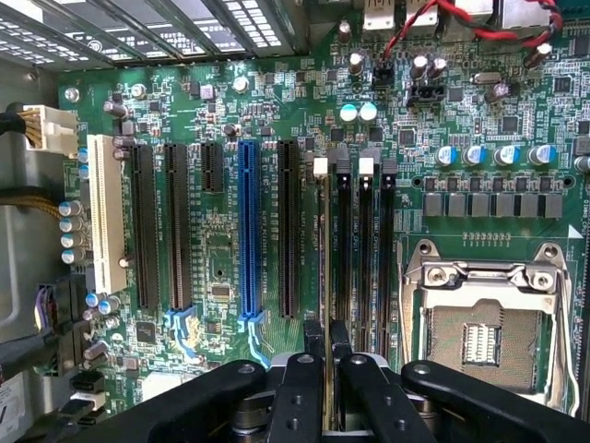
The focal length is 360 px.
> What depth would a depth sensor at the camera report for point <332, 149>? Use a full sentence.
Point <332, 149> appears at a camera distance of 17.9 centimeters.
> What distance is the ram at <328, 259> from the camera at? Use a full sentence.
In camera coordinates, the ram at <328, 259> has a depth of 18.6 centimeters.
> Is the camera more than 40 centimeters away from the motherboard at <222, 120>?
no
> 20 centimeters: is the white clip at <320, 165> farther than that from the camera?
no
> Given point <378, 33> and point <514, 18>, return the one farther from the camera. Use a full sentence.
In terms of distance to the camera, between point <378, 33> and point <514, 18> the larger belongs to point <378, 33>.
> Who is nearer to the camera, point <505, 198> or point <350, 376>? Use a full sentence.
Between point <505, 198> and point <350, 376>, the lens is nearest to point <350, 376>.
